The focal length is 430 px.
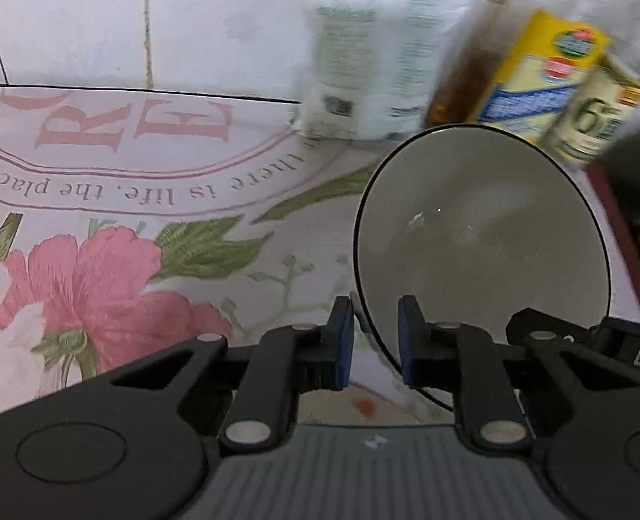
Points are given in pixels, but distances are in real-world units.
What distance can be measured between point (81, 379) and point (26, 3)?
0.912 feet

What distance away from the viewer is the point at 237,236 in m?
0.29

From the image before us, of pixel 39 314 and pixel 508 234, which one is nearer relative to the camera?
pixel 508 234

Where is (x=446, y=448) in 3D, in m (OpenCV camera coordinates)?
(0.018, 0.029, 0.059)

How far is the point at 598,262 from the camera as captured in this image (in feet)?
0.53

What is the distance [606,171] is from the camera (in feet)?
1.50

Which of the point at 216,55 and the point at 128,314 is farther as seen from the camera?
the point at 216,55

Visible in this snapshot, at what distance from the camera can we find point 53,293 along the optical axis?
0.24 m

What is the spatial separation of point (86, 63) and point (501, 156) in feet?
1.08

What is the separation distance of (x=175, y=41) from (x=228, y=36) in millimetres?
44

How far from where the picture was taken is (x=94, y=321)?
0.24m

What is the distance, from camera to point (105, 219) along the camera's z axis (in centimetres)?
27.1

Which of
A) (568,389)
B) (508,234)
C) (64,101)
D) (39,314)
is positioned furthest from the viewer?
(64,101)

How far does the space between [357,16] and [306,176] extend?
122 mm

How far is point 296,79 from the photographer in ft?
1.11

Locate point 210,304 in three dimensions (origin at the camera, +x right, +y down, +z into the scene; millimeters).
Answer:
(-68, 28, 263)

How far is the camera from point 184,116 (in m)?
0.32

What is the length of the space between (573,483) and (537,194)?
0.528 feet

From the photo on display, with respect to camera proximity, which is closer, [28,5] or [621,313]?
[28,5]

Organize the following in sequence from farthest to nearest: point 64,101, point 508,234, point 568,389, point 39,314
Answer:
point 64,101 → point 39,314 → point 508,234 → point 568,389

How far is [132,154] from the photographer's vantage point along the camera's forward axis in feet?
0.98

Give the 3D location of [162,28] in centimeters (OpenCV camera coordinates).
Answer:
(-12.6, -17.1, 28.4)

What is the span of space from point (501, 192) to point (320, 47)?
0.523 ft
